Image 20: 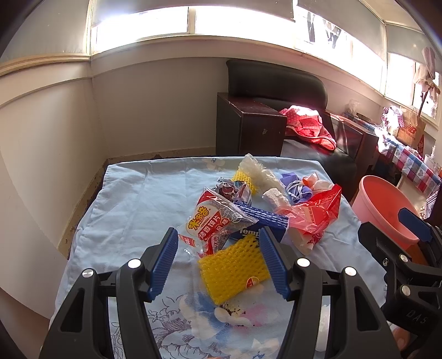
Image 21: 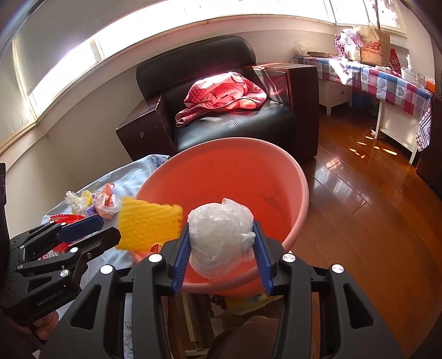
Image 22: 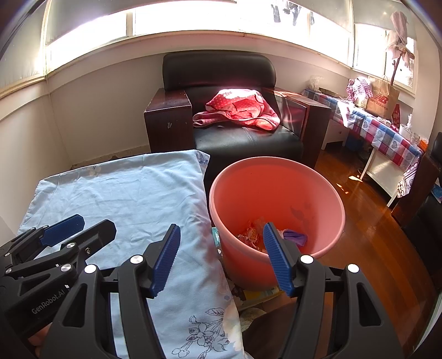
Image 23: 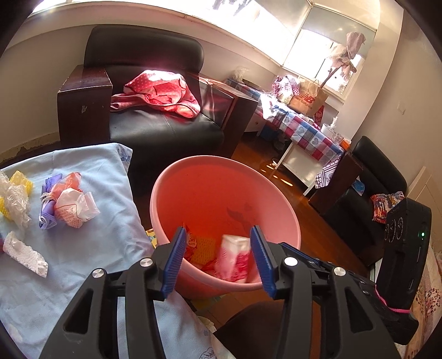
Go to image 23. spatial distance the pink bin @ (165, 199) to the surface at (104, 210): 3.6 inches
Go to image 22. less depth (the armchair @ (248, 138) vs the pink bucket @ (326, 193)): The pink bucket
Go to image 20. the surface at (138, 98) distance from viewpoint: 39.2 inches
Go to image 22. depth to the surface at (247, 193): 13.9 inches
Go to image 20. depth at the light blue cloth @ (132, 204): 10.8 inches
